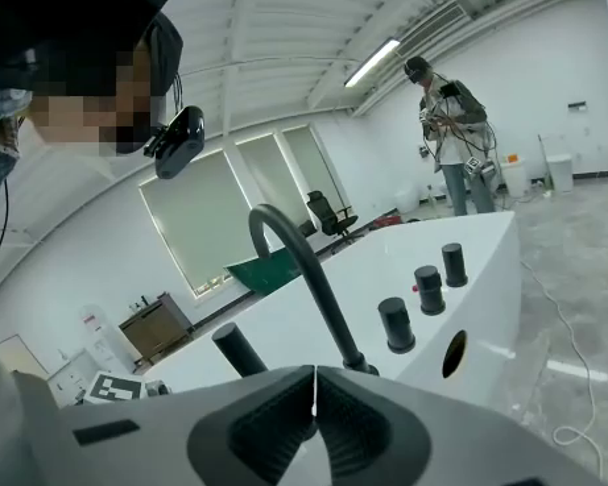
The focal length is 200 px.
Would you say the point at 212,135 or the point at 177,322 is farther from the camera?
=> the point at 212,135
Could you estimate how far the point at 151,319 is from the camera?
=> 2.27 m
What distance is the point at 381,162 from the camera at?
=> 4.61 m
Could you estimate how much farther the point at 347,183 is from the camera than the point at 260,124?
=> 0.63 m
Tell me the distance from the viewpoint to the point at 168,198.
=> 3.01 m
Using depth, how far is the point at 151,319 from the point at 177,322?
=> 0.38 m
